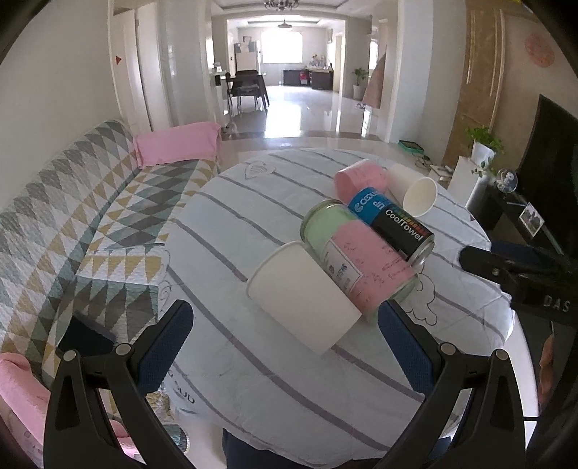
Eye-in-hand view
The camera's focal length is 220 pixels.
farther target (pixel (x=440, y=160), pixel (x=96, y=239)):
pixel (x=440, y=160)
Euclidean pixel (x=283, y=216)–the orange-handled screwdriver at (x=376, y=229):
no orange-handled screwdriver in this image
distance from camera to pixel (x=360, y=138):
264.7 centimeters
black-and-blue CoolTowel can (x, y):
(x=394, y=223)
